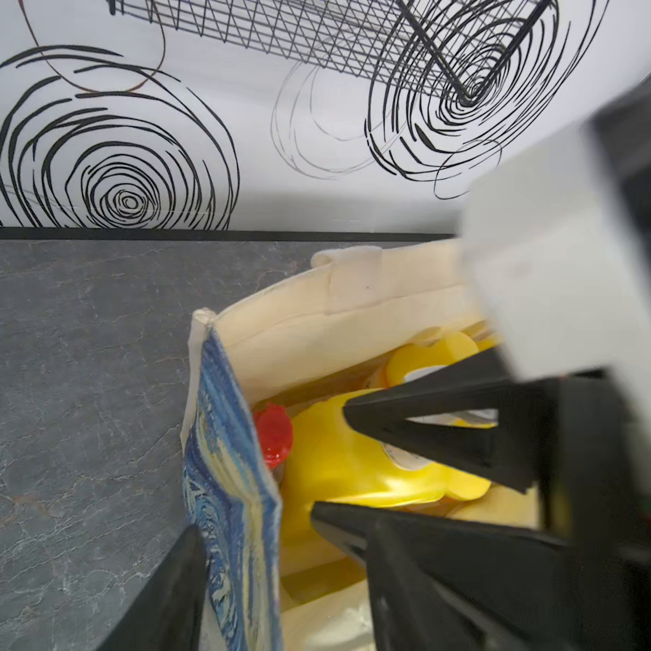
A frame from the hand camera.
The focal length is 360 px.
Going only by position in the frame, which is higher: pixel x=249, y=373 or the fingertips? Pixel x=249, y=373.
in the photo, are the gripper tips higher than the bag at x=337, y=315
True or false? False.
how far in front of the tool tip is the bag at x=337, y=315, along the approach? 136 mm.
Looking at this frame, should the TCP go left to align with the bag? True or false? False.
